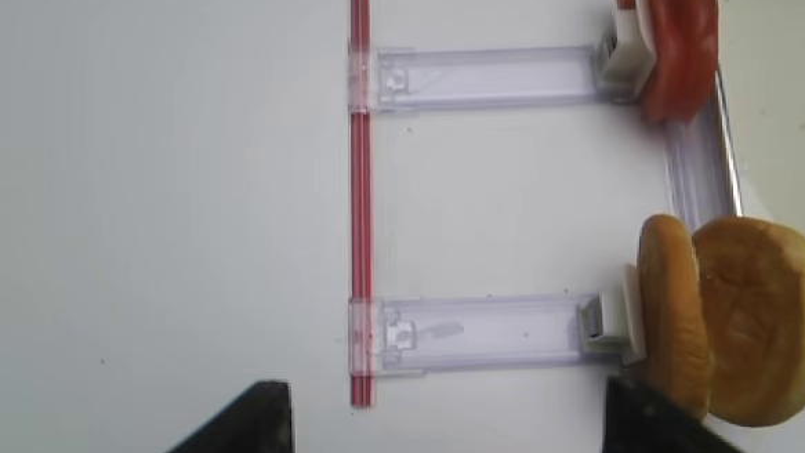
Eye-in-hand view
sideways offset the plain bun halves @ [739, 323] vs gripper
4.9in right
Tool tip moves 12in along its heading. Still short of the plain bun halves @ [739, 323] afterwards? Return a boolean.
false
